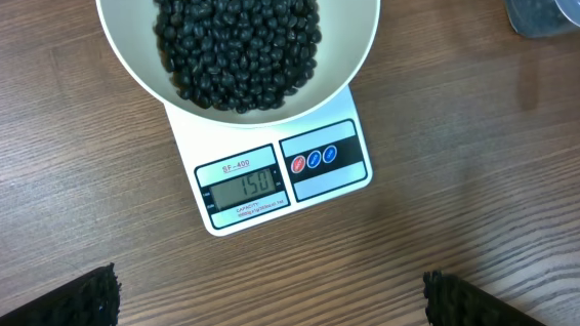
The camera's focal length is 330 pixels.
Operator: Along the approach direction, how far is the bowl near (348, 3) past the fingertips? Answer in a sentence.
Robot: Along the gripper's pointing direction, the bowl near (348, 3) lies ahead of the fingertips by 19.1 centimetres.
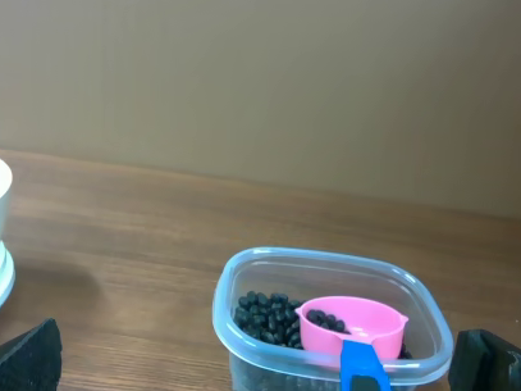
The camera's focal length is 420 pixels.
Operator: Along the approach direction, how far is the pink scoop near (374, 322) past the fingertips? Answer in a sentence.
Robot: Along the gripper's pointing direction, the pink scoop near (374, 322) lies ahead of the fingertips by 17.3 centimetres.
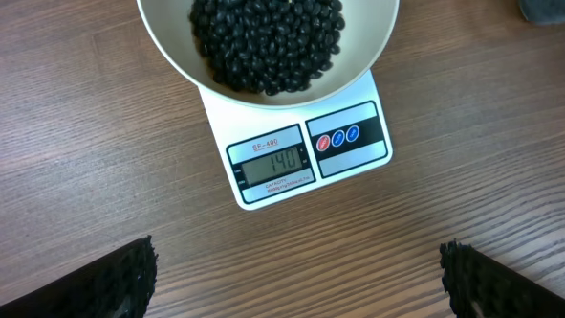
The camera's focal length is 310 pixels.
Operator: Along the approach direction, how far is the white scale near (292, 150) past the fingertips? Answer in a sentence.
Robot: Along the gripper's pointing direction, the white scale near (292, 150) lies ahead of the fingertips by 17.9 centimetres.
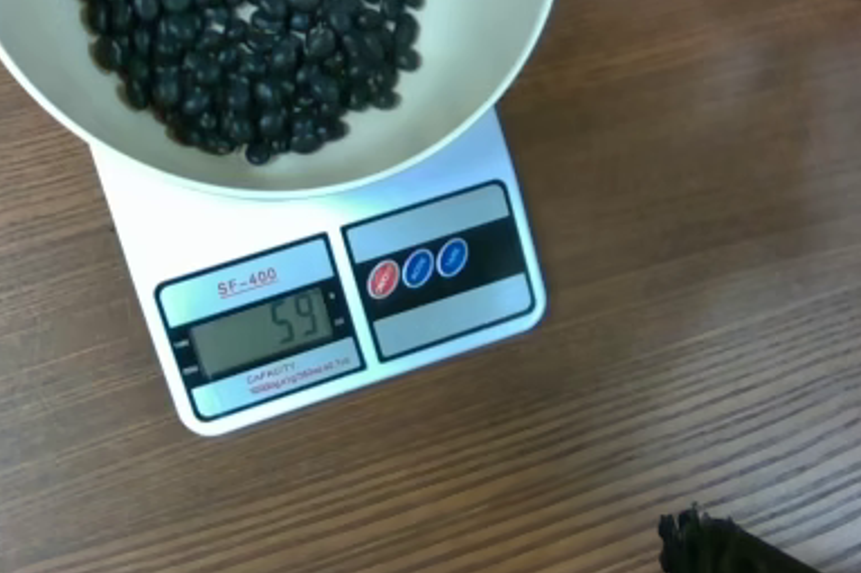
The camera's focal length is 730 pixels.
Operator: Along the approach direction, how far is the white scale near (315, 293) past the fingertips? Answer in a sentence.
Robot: Along the gripper's pointing direction, the white scale near (315, 293) lies ahead of the fingertips by 18.0 centimetres.
